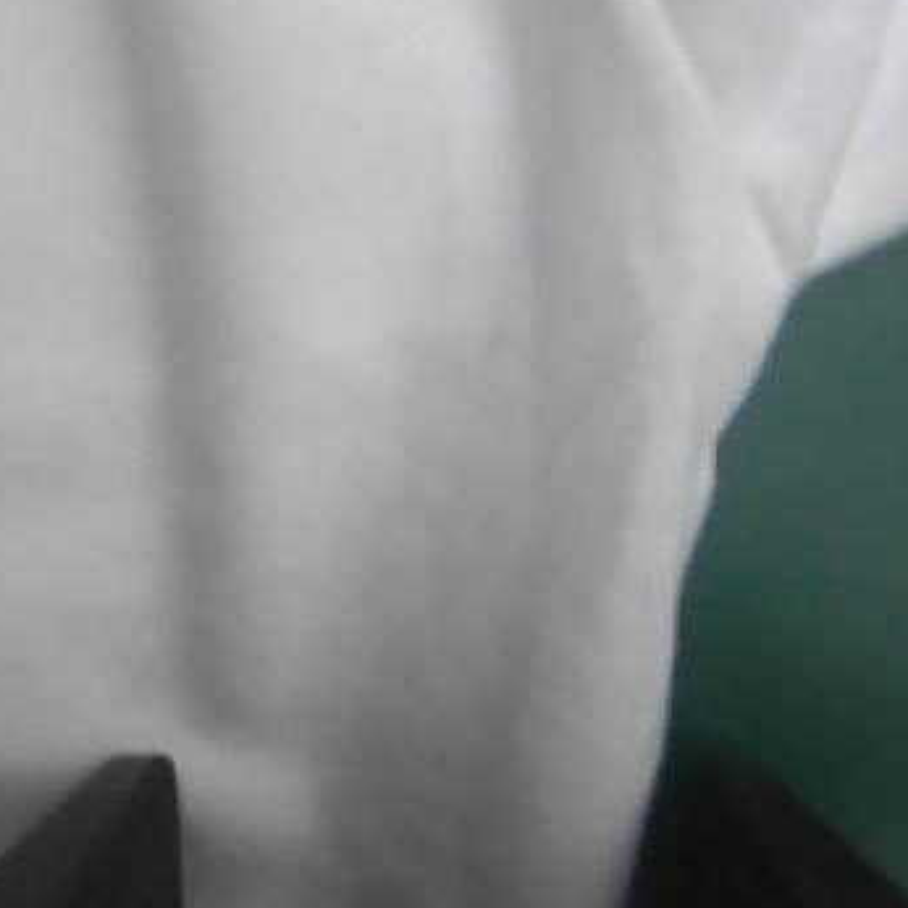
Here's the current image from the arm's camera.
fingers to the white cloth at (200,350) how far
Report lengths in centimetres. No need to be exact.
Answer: 5
